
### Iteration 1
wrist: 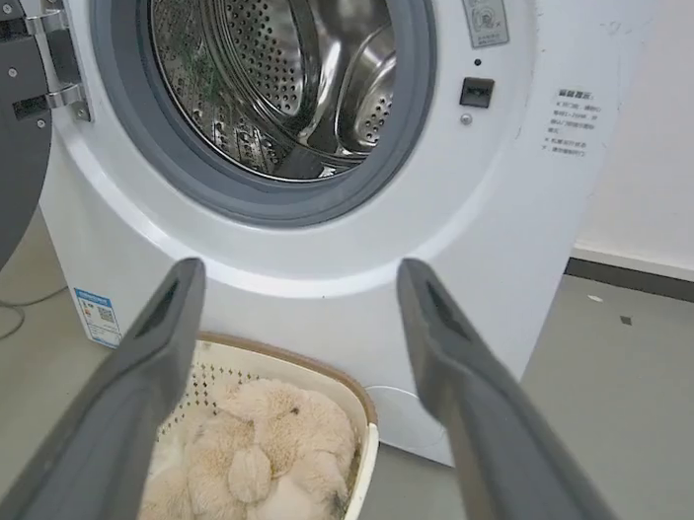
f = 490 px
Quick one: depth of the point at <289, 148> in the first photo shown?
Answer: roughly 0.857 metres
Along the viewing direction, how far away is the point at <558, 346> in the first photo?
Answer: roughly 0.851 metres

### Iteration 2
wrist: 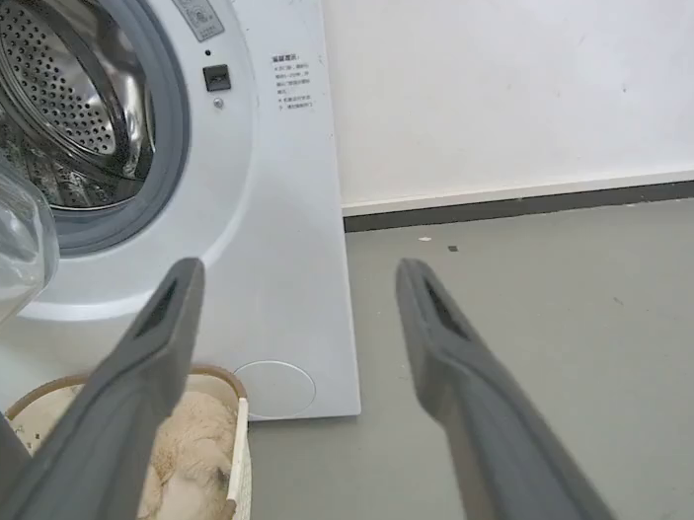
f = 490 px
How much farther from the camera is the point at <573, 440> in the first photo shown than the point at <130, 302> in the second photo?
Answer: 0.151 metres
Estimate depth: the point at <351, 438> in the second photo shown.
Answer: roughly 0.666 metres
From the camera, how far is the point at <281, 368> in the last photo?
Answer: roughly 0.600 metres
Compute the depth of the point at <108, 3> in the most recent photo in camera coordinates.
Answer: roughly 0.376 metres
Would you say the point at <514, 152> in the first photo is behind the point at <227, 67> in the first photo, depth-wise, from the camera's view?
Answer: no
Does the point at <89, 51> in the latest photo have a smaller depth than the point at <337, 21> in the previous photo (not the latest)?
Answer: yes
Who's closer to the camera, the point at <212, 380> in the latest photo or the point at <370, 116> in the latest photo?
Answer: the point at <212, 380> in the latest photo
